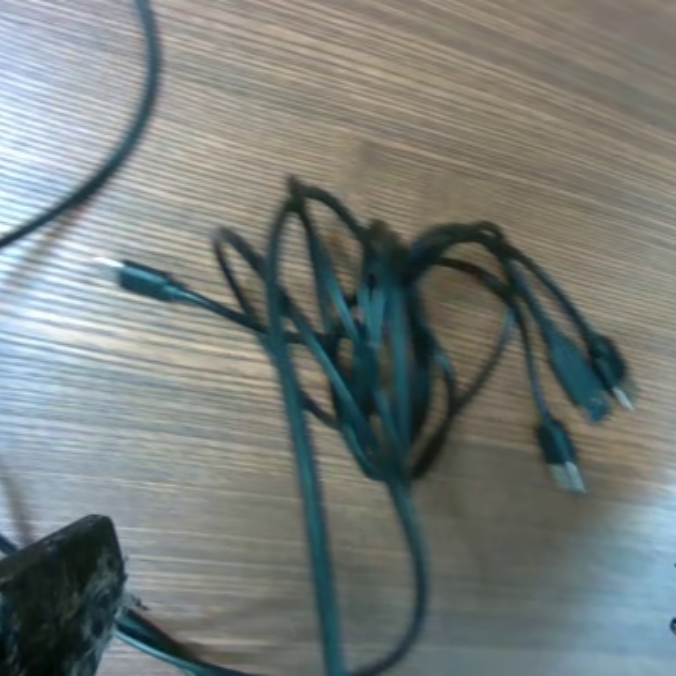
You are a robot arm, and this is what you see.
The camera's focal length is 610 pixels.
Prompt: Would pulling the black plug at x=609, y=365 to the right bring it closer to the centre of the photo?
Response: no

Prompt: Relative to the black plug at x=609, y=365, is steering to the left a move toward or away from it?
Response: away from

